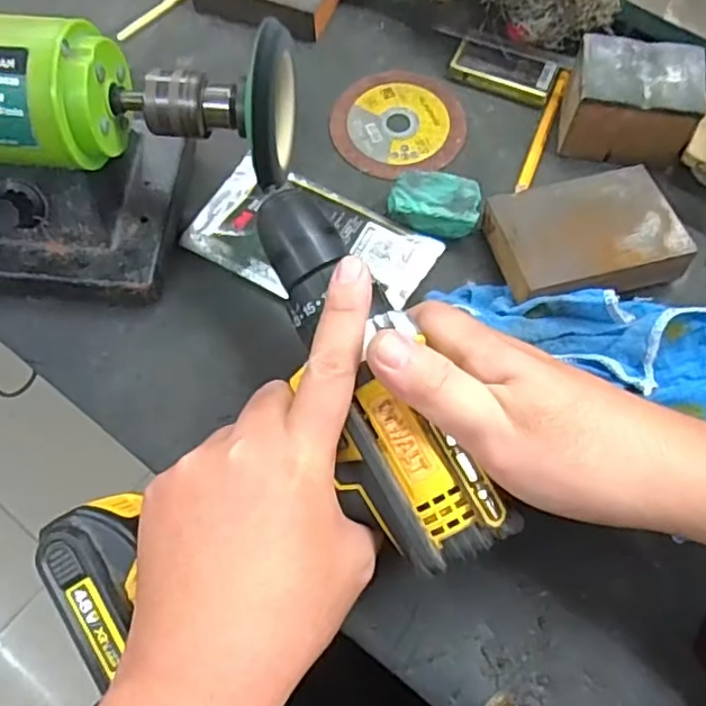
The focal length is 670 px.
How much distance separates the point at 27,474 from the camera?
1158 millimetres

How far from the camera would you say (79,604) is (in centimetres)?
30.7

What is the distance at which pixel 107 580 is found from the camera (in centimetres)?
31.0

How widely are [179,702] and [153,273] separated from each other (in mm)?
227

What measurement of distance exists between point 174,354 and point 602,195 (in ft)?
0.883

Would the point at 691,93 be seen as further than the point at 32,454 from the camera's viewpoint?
No

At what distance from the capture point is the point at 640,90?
39.4 cm

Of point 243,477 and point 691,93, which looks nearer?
point 243,477

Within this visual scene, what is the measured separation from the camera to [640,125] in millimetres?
415

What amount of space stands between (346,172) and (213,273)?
112 millimetres

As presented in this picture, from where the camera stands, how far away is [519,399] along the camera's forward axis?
0.895 ft

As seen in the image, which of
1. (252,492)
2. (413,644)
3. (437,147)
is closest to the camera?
(252,492)

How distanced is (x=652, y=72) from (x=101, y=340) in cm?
36.4

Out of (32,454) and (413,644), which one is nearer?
(413,644)

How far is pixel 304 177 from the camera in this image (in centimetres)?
43.6

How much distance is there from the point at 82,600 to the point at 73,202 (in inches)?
8.34

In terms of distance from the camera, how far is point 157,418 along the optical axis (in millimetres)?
381

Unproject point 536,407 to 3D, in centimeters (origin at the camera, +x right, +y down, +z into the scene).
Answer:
(7.4, 2.2, 26.9)

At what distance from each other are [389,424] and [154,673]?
0.135m

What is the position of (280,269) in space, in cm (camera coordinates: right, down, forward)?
(-3.5, -4.1, 32.7)

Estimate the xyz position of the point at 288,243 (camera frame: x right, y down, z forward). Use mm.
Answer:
(-31, -53, 325)

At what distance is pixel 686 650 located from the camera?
1.073ft

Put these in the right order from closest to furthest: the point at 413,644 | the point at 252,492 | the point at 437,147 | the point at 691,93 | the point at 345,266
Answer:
the point at 252,492
the point at 345,266
the point at 413,644
the point at 691,93
the point at 437,147
